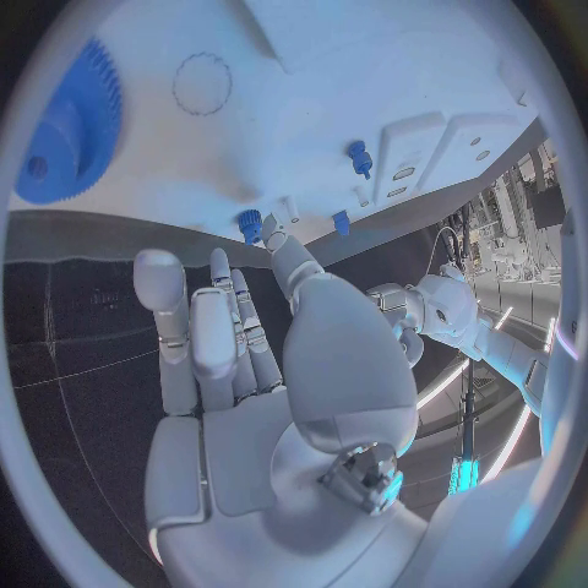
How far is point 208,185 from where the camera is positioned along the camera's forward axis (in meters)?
0.094

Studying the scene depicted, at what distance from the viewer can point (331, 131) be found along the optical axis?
8.0 centimetres

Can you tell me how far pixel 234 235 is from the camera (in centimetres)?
17.9

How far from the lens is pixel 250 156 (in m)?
0.084

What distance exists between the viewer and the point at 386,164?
10.9cm

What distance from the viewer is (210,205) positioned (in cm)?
11.4

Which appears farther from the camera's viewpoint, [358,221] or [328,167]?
[358,221]

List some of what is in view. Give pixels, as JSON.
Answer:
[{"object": "blue gear", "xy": [74, 123]}]

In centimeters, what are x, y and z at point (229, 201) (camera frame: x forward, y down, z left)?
(11.9, -5.9, 4.6)

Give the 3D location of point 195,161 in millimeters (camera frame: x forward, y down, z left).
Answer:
(71, -59, 51)

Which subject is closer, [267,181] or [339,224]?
[267,181]

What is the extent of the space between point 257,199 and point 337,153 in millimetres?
70

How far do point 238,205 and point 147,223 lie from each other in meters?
0.076

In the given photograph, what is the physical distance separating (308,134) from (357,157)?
4.0cm

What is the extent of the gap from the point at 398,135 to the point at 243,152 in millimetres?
105

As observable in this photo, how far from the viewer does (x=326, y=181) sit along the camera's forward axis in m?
0.132

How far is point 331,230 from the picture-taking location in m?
0.269

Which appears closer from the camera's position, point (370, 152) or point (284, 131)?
point (284, 131)
